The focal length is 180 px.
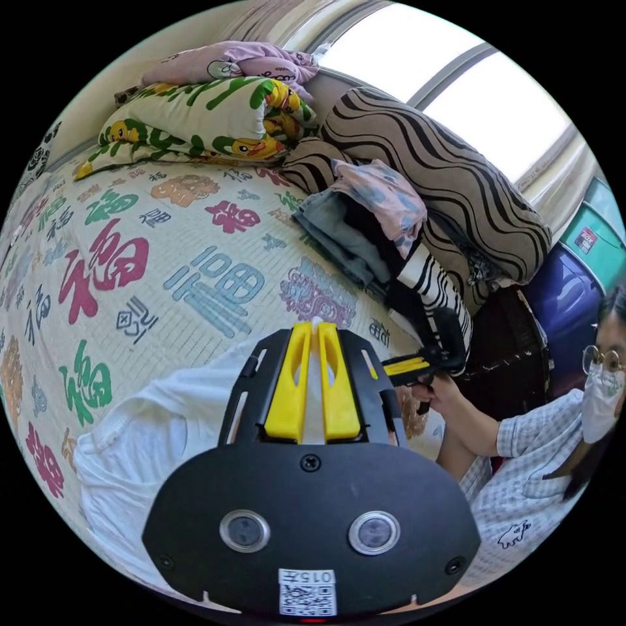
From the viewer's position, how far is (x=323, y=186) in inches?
21.19

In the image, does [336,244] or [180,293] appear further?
[336,244]

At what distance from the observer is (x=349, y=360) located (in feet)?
0.294

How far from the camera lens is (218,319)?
24.9cm

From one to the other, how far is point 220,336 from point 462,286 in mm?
824

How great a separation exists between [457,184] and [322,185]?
47.6 centimetres

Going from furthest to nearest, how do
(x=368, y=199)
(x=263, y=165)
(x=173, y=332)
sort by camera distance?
1. (x=263, y=165)
2. (x=368, y=199)
3. (x=173, y=332)

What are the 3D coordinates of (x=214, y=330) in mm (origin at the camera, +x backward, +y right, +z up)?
(-240, -148, -15)

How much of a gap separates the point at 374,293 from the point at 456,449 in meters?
0.477

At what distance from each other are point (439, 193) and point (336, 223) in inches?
16.54

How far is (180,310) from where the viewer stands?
225mm

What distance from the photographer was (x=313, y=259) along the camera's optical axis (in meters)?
0.416

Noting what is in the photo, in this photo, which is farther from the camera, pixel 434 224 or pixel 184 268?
pixel 434 224

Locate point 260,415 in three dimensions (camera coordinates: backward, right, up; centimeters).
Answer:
(-6.4, -2.2, -3.8)

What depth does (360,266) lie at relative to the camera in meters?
0.416

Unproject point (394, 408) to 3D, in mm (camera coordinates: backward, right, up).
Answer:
(-68, 33, -37)

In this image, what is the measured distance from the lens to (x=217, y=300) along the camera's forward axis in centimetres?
26.0

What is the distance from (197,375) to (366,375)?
20.3 centimetres

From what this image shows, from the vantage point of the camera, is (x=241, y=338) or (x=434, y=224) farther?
(x=434, y=224)

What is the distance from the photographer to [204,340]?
226mm

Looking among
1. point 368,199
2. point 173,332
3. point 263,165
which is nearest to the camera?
point 173,332

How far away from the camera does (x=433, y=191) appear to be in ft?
1.497
